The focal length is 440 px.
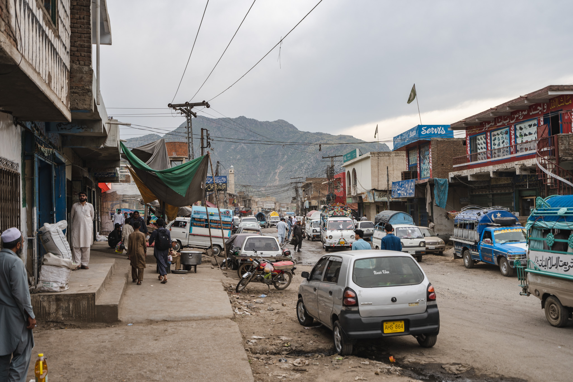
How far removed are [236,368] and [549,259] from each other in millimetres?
6151

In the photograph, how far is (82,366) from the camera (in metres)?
5.45

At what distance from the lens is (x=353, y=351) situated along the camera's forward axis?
6.52 m

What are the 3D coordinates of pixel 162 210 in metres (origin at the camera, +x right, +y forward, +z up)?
(-4.89, 17.30, -0.76)

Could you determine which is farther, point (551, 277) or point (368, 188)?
point (368, 188)

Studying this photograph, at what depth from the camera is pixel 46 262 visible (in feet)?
24.0

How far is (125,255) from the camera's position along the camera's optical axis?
16609mm

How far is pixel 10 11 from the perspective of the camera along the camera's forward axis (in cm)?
455

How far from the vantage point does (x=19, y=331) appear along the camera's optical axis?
409 centimetres

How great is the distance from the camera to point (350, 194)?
52469 mm

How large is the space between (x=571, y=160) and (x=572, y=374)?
49.3ft

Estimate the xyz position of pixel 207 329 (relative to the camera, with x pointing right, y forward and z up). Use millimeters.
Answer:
(-1323, 7312, -2313)

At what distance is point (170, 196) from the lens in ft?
46.4

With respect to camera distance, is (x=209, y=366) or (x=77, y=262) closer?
(x=209, y=366)

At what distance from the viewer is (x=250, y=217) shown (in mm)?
37531

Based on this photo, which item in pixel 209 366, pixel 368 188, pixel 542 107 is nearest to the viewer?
pixel 209 366

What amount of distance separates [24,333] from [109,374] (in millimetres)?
1364

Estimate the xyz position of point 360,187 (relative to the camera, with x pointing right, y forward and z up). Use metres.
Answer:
(8.14, 48.25, 0.37)

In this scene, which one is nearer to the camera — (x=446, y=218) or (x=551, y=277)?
(x=551, y=277)

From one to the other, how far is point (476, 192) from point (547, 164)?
9.01m

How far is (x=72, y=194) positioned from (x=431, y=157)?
78.7ft

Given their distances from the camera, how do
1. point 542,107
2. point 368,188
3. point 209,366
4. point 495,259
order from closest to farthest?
point 209,366 → point 495,259 → point 542,107 → point 368,188

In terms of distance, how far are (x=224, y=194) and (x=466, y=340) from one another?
66.8m
